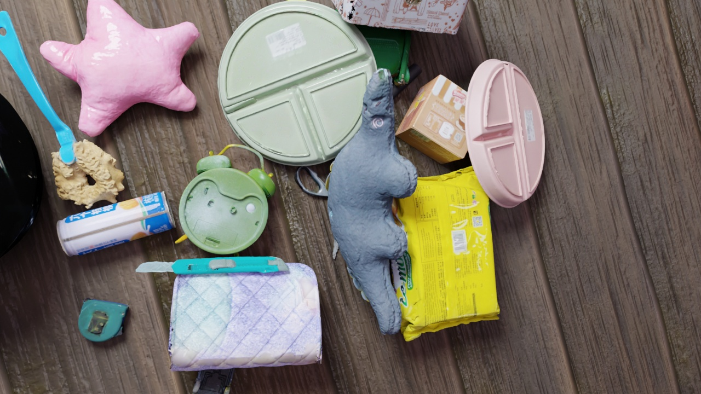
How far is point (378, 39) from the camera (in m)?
0.712
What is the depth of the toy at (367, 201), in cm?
69.1
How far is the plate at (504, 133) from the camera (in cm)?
76.8
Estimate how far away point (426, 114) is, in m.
0.736
